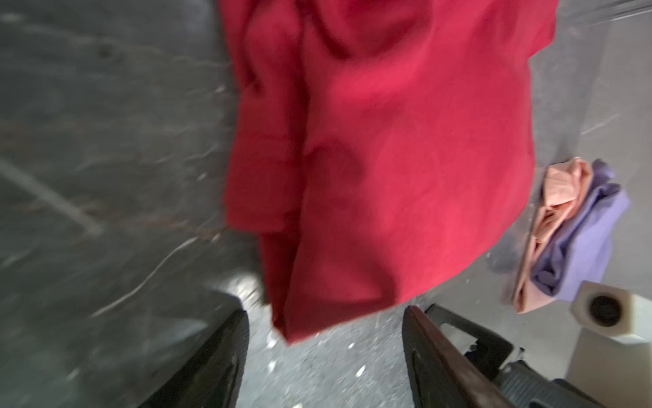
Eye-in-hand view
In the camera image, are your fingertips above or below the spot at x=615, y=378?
above
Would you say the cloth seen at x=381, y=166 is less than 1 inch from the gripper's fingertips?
no
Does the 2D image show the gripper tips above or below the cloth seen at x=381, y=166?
below
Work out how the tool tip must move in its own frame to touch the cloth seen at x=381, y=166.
0.020 m right, then 0.060 m up, then 0.015 m forward
